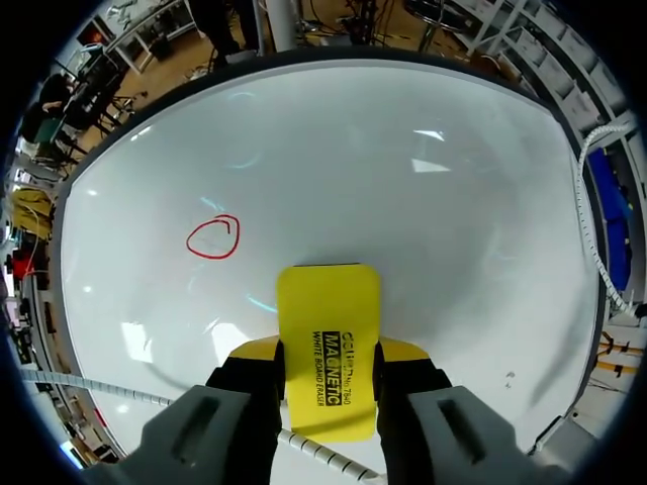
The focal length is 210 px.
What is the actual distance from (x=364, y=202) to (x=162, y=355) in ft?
0.64

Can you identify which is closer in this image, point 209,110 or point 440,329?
point 440,329

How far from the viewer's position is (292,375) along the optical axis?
8.8 centimetres

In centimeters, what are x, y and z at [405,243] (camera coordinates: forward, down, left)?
(12.5, -0.3, -4.7)

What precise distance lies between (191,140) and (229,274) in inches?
4.70

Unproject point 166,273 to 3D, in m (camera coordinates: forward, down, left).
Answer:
(0.124, 0.019, 0.121)

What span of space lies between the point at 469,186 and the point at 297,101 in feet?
0.48

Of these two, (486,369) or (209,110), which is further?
(209,110)

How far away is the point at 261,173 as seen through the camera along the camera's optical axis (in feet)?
0.43

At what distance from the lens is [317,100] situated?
0.449ft

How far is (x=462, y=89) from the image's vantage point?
0.14 meters

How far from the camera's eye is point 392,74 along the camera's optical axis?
140 millimetres

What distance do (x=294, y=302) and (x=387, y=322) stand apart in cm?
6.1

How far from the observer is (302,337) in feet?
0.30

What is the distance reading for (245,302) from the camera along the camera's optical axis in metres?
0.12

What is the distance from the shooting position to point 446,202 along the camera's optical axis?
127 millimetres

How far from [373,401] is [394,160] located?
146mm

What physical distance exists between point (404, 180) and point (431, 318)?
91 mm

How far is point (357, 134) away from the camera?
133mm

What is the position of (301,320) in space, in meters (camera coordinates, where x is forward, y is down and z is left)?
(0.092, 0.033, 0.012)
